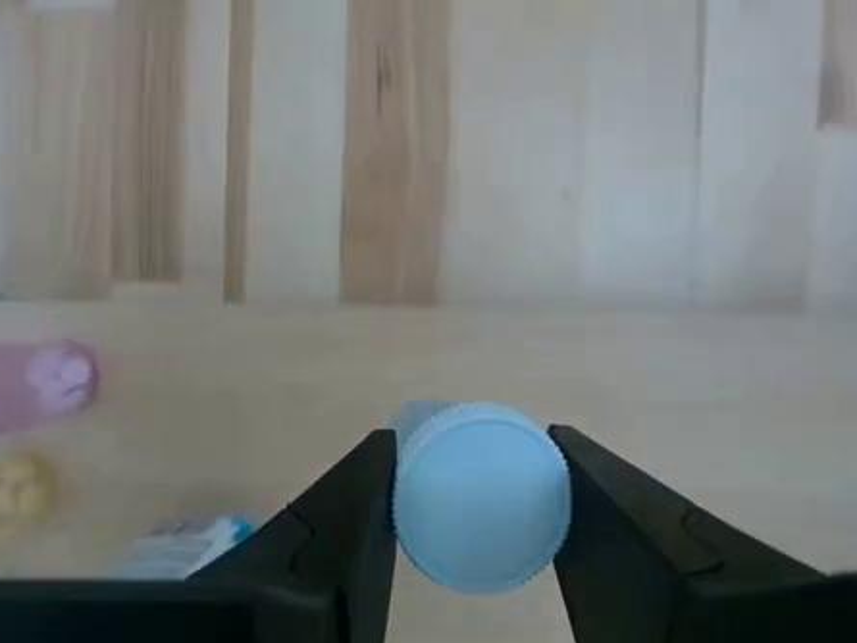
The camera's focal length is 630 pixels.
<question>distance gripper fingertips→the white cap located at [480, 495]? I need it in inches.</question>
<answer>0.9</answer>
